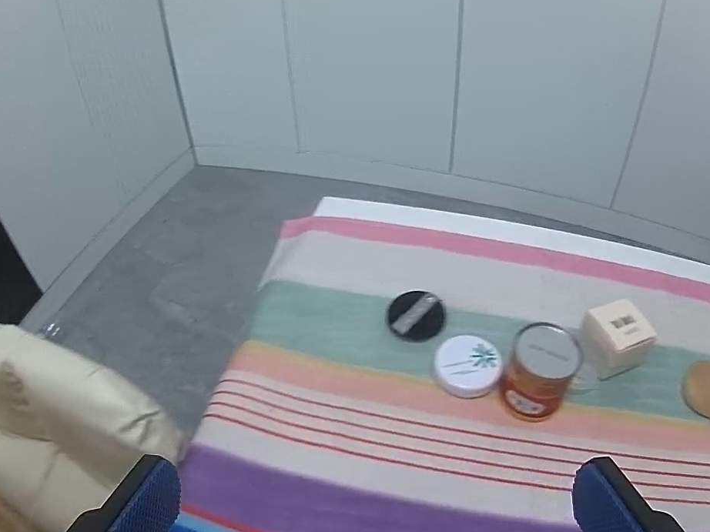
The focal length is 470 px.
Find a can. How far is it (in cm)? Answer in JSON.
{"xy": [543, 359], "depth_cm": 33.7}
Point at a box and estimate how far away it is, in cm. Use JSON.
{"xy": [620, 336], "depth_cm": 36.7}
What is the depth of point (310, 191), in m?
1.397
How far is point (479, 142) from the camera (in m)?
1.190
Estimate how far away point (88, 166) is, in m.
1.077
